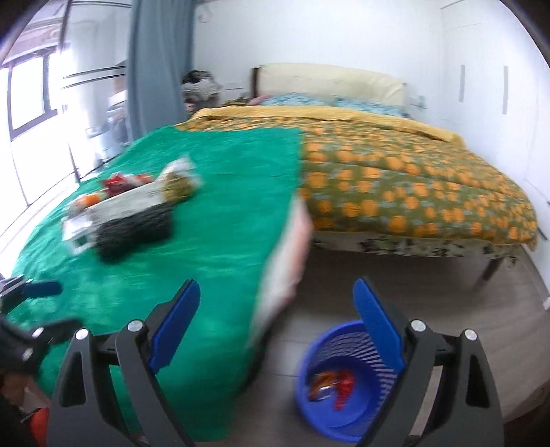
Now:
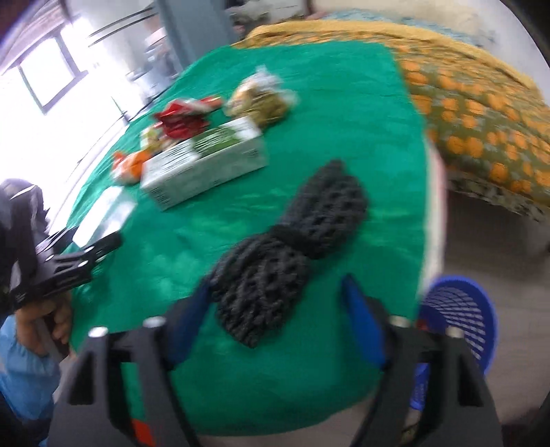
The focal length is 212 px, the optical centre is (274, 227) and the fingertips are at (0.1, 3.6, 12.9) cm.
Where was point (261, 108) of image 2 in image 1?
[174, 188]
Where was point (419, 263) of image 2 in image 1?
[252, 286]
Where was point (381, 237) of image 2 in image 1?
[229, 270]
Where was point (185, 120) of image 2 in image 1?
[123, 190]
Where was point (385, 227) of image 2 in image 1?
[234, 264]
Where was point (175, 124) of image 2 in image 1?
[115, 192]
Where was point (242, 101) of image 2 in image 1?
[162, 182]
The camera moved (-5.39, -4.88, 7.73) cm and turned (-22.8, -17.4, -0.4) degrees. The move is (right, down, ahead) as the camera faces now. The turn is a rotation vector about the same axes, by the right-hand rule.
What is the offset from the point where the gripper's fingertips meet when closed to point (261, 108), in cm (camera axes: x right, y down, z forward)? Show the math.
In image 1: (174, 188)
Lens distortion: too large to triangulate
Depth by eye ≈ 23.2 cm
Right of the camera ≈ -1.7 cm
Down from the camera ≈ -14.7 cm
Offset = (right, down, depth) - fingertips = (-1.7, -14.7, 23.2) - (0.1, 3.6, 12.9) = (-1.8, -18.3, 10.3) cm
Between the fingers? no
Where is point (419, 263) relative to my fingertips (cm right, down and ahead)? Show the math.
In image 1: (252, 286)
Lens distortion: too large to triangulate
Depth by eye ≈ 11.5 cm
Right of the camera ≈ 9.6 cm
Down from the camera ≈ 2.4 cm
Offset = (right, down, depth) - fingertips = (9.6, 2.4, 11.5) - (0.1, 3.6, 12.9) = (9.5, -1.2, -1.4) cm
Between the fingers? no
